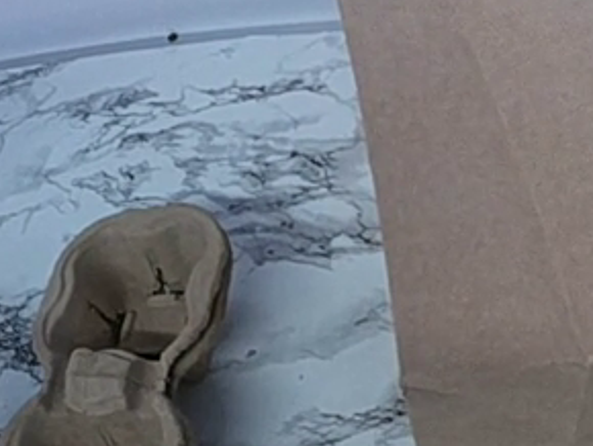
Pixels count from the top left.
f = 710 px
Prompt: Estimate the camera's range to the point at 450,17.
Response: Approximately 33 centimetres.

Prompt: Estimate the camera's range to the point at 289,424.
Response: Approximately 34 centimetres.

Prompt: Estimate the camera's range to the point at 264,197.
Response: Approximately 45 centimetres.

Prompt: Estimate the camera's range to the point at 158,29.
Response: Approximately 64 centimetres.

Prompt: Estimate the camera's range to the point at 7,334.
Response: Approximately 44 centimetres.

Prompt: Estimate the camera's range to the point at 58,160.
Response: Approximately 55 centimetres.

